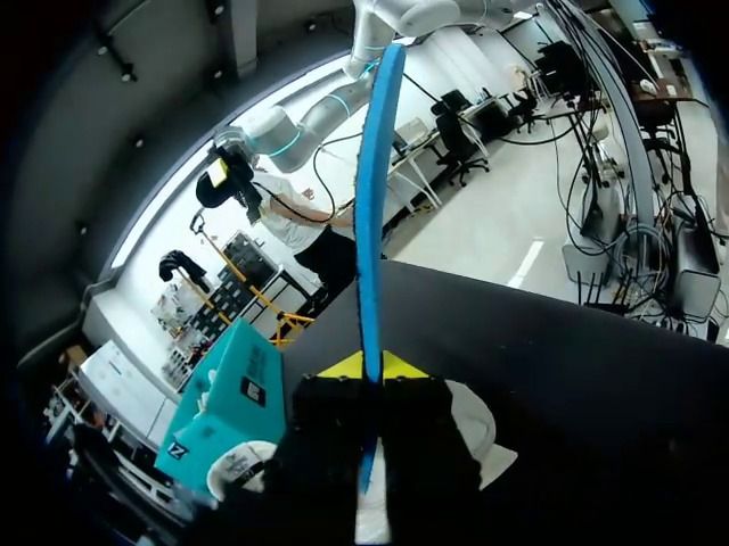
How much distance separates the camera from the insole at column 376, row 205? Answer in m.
about 0.08 m
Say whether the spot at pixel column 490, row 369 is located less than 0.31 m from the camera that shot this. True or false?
true
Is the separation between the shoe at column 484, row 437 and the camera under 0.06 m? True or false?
false
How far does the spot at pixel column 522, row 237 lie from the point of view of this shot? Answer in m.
about 1.42 m
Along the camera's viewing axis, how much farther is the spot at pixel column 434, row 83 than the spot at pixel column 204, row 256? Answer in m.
about 0.53 m
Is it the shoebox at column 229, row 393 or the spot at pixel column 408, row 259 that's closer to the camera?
the shoebox at column 229, row 393
